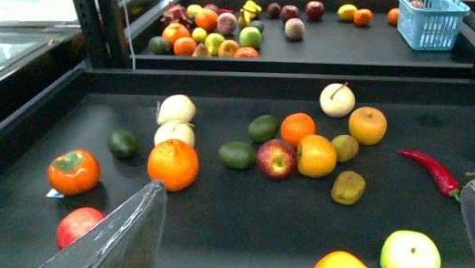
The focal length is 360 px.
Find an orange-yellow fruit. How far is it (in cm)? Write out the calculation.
Pixel: (316, 156)
Opposite edges: (316, 135), (316, 178)
Size in the image = 178 - 135 = 43 px
Physical size: about 8.8 cm
Depth = focal length * physical size / size in the image = 360 * 8.8 / 43 = 73.7 cm
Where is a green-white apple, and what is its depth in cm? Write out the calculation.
Pixel: (411, 261)
Opposite edges: (379, 261), (440, 261)
Size in the image = 440 - 379 = 61 px
Physical size: about 8.6 cm
Depth = focal length * physical size / size in the image = 360 * 8.6 / 61 = 50.8 cm
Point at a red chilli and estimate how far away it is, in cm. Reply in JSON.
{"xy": [432, 171], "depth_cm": 76.0}
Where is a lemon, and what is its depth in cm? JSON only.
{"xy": [347, 13], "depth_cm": 201.4}
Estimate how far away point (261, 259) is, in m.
0.590
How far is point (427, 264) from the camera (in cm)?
51.0
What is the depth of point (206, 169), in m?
0.787
